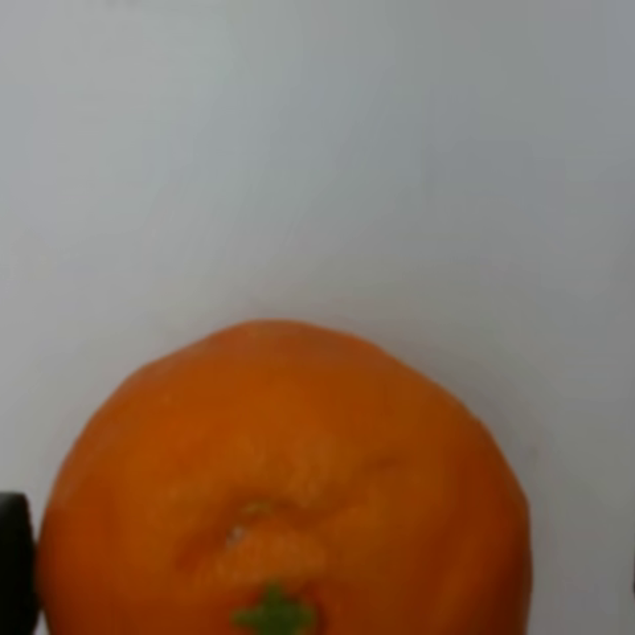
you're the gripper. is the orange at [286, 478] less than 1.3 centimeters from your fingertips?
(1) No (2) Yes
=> 1
